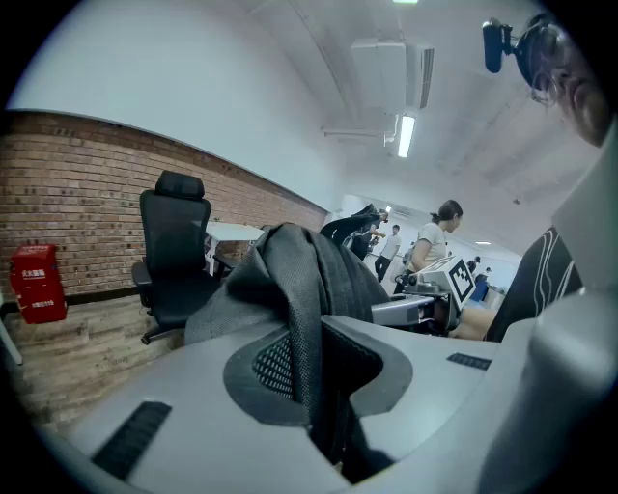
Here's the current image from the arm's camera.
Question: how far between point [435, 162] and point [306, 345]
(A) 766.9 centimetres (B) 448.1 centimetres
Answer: (B)

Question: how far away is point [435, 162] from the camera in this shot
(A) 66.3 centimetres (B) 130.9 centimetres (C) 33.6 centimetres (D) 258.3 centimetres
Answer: (D)

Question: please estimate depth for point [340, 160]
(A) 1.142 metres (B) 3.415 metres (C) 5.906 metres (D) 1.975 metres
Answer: (B)

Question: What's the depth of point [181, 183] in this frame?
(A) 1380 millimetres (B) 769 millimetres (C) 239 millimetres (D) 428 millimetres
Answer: (B)

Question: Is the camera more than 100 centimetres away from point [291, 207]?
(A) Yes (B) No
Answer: (A)

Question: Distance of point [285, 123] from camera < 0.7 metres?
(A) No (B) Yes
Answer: (A)

